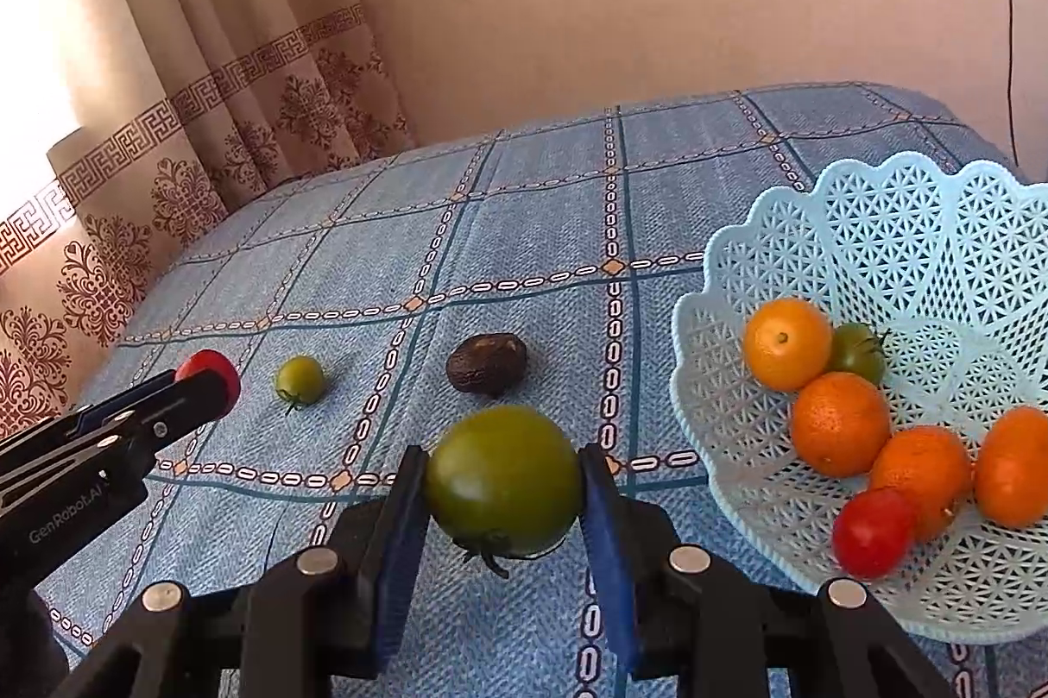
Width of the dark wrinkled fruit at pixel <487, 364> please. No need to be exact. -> 4 centimeters or so.
